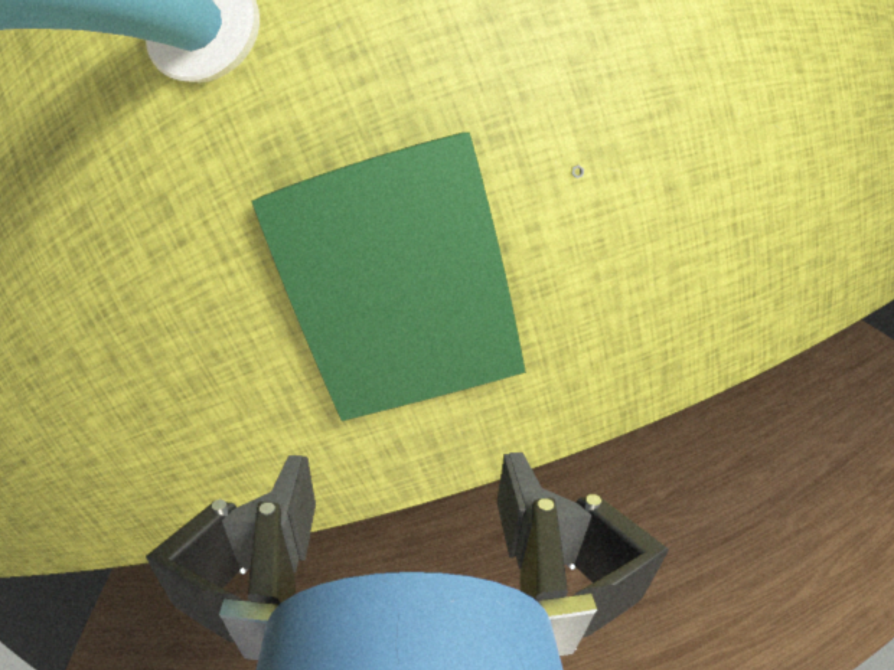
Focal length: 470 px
Is the fingertip distance to pixel (x=178, y=61) shorter than 8 in?
(A) Yes (B) No
Answer:
(B)
My fingers vs the box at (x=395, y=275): how far apart, left to right?
Answer:
0.2 in to the left
In the wrist cam, what up/down offset separates the end effector's pointing axis from the box?
Answer:
0.5 in up
How would you describe where pixel (x=479, y=110) is, relative to the fingers, on all three gripper axes?
(A) 2.3 in to the left, 5.3 in up and 9.4 in forward (B) 2.3 in to the right, 5.3 in up and 9.4 in forward (C) 2.3 in to the right, 5.3 in down and 9.4 in forward (D) 2.3 in to the left, 5.3 in down and 9.4 in forward
Answer:
(B)
